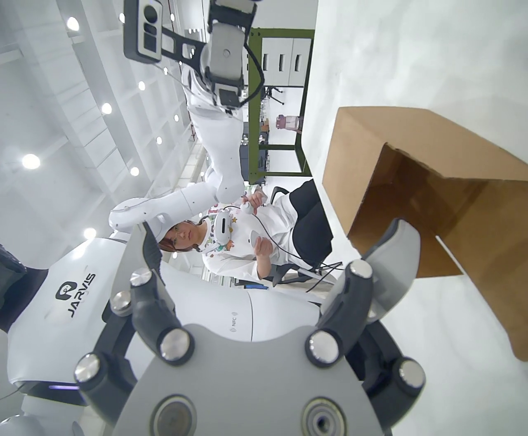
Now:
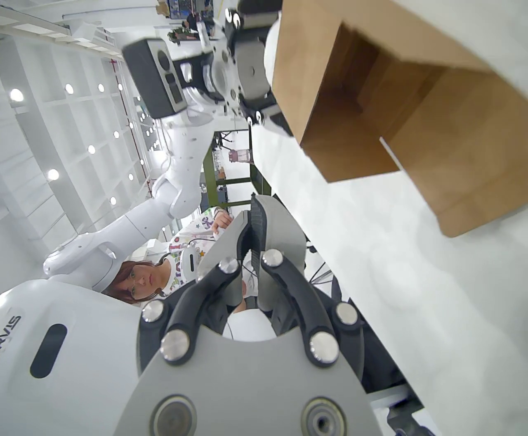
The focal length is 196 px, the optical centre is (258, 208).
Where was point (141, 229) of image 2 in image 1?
[190, 203]
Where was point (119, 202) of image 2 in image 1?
[164, 143]
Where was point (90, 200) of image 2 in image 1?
[139, 137]
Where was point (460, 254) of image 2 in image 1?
[456, 356]
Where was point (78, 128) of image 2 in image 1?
[130, 62]
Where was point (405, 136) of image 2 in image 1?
[457, 237]
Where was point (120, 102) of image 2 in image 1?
hidden
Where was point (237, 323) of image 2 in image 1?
[259, 301]
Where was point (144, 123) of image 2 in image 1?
hidden
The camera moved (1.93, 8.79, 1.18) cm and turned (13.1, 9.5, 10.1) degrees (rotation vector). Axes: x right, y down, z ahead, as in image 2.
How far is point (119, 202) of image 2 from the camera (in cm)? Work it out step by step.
Match in image 1: (164, 143)
Lens distortion: small
Corrected for the turn = (164, 143) rotated by (-13.1, -9.5, -10.1) degrees = (118, 207)
Parallax in y = 207 − 202 = 5 px, too small to triangulate
Depth ≈ 579.3 cm
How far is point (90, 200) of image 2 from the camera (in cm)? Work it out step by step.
Match in image 1: (139, 137)
Lens distortion: too large to triangulate
Depth ≈ 473.2 cm
